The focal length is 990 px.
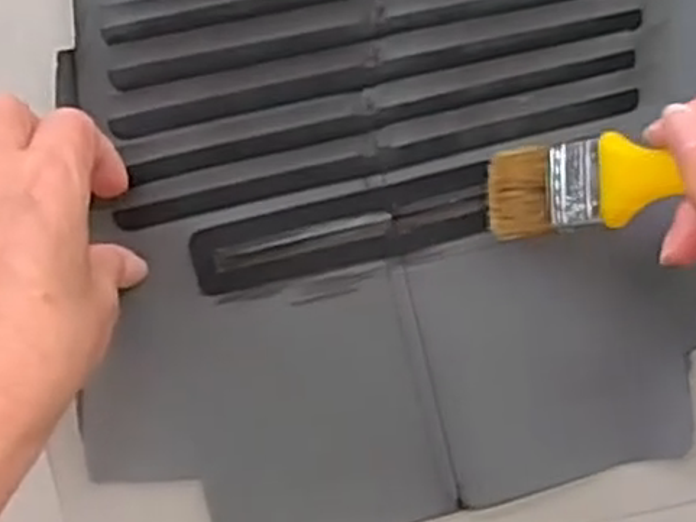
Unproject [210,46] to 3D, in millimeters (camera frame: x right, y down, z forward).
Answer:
(-57, -89, 411)

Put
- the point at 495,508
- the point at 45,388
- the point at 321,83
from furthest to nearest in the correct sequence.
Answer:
the point at 495,508 > the point at 321,83 > the point at 45,388

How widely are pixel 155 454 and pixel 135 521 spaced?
3.0 cm

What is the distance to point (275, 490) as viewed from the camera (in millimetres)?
444

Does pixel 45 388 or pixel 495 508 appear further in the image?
pixel 495 508

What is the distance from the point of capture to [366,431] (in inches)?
17.35

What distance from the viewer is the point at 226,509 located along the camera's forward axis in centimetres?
44.4

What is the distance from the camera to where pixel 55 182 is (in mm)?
335

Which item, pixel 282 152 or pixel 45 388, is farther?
pixel 282 152

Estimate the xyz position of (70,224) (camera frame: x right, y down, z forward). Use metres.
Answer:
(-0.091, -0.012, 0.333)

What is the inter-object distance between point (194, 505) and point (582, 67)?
25.4 cm

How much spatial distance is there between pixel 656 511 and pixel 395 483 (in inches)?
4.82

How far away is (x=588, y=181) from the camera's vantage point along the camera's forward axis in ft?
1.186

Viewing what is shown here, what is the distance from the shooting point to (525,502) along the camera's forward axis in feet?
1.491

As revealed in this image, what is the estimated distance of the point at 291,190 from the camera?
418 mm

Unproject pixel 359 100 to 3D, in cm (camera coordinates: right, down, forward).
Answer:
(0.5, -6.7, 40.5)

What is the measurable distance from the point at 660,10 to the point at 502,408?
185 millimetres

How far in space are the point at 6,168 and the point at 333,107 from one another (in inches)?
5.24

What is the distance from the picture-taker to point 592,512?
457mm

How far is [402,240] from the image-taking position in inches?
16.58

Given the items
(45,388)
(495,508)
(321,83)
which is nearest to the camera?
(45,388)

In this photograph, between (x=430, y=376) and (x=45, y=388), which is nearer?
(x=45, y=388)

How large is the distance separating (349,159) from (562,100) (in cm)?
9.5
